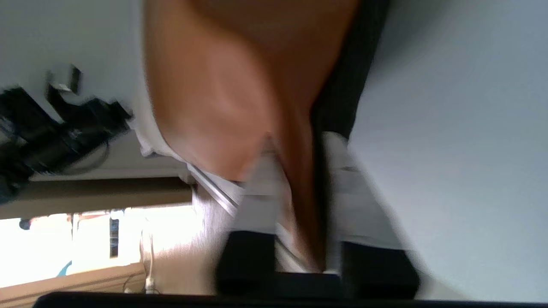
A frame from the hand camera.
Prompt: Is the surface at (78, 204) farther from the camera than the surface at (32, 66), or is it the other way around?
Response: The surface at (78, 204).

Prompt: Is the surface at (201, 236) farther from the camera than the surface at (54, 52), or is it the other way around?
Response: The surface at (201, 236).

Prompt: Is the surface at (27, 199) farther from the camera than the surface at (22, 37), or is it the other way around?
Response: The surface at (27, 199).

